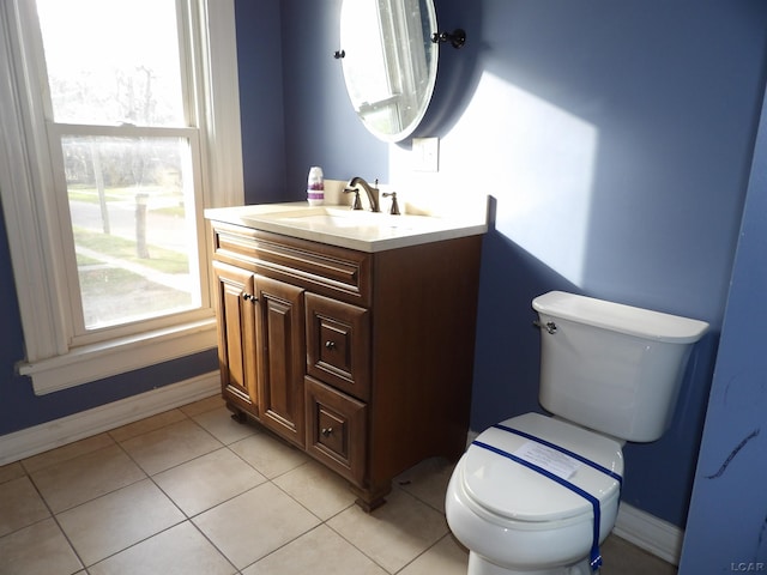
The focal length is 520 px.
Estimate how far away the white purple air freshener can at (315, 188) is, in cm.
223.2
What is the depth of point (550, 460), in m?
1.257
